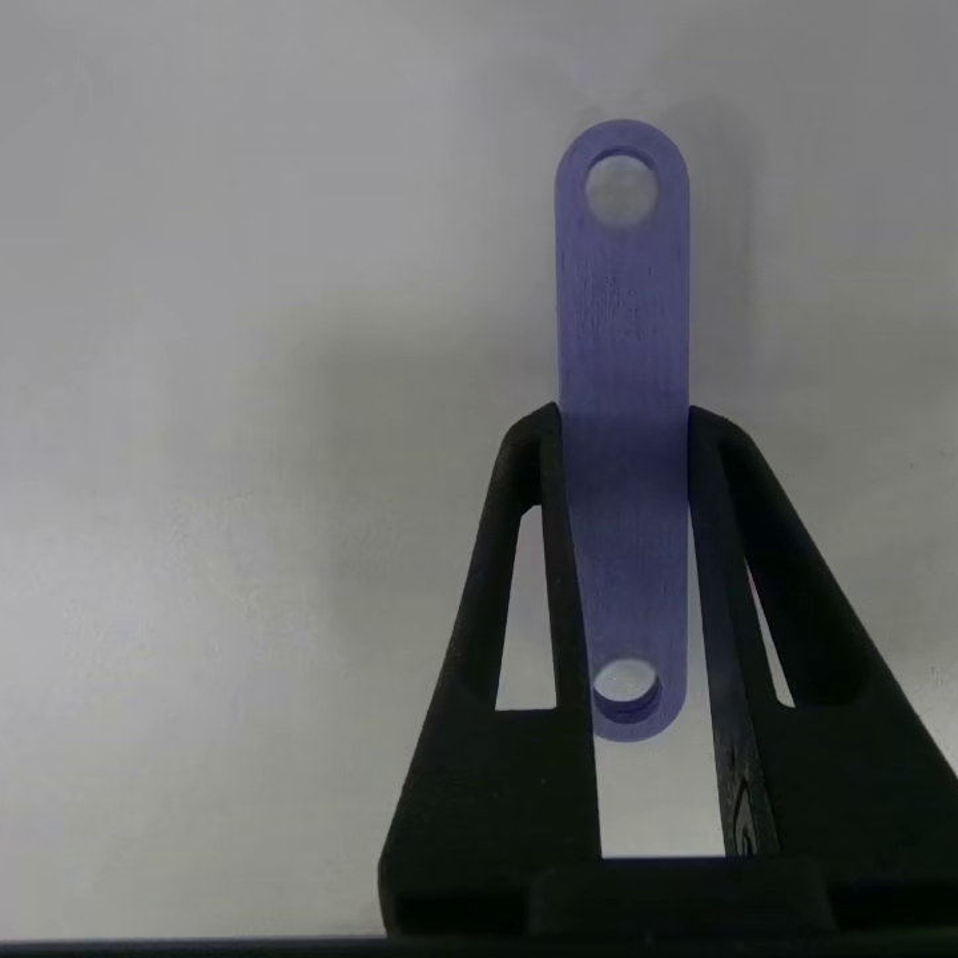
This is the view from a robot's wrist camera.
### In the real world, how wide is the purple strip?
In reality, the purple strip is 1.7 centimetres wide.

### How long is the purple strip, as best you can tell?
In the real world, the longest dimension of the purple strip is about 8.8 centimetres.

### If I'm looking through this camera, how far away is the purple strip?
From the viewpoint of this photo, the purple strip is 11.4 centimetres away.

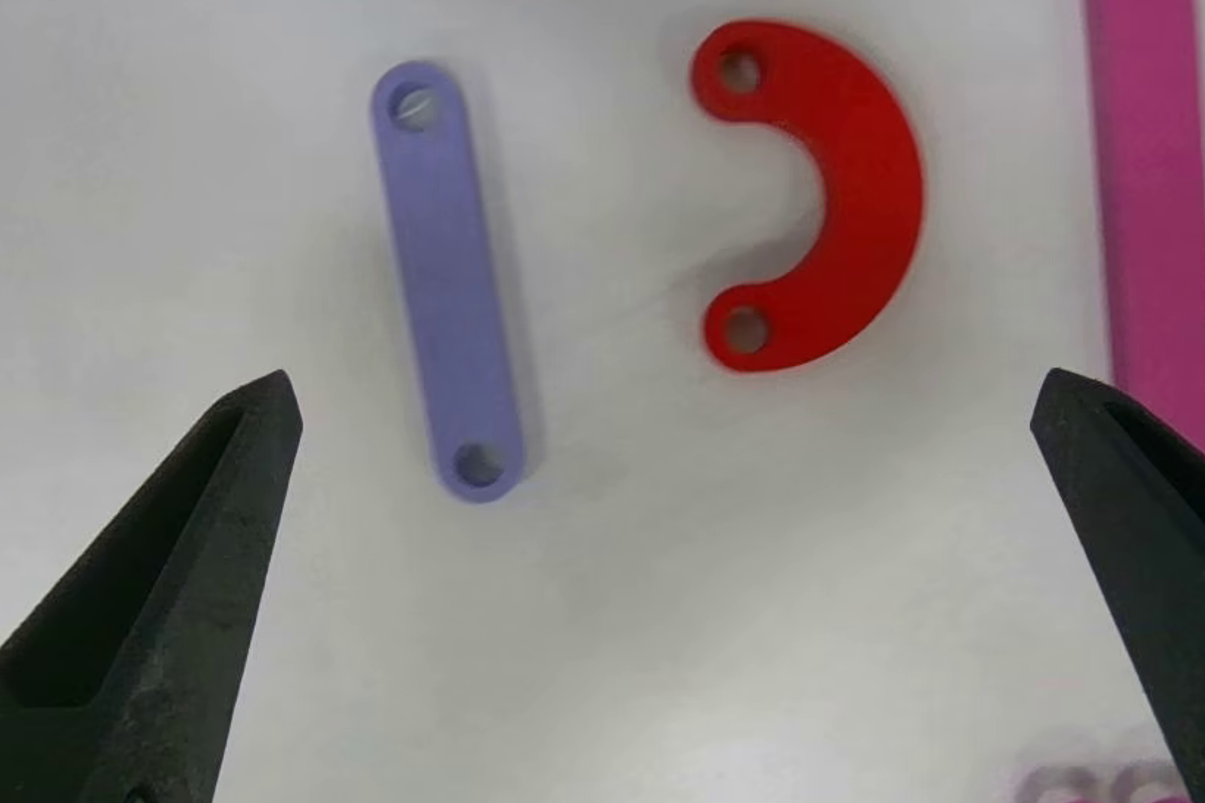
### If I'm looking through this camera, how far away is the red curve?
From the viewpoint of this photo, the red curve is 18.8 centimetres away.

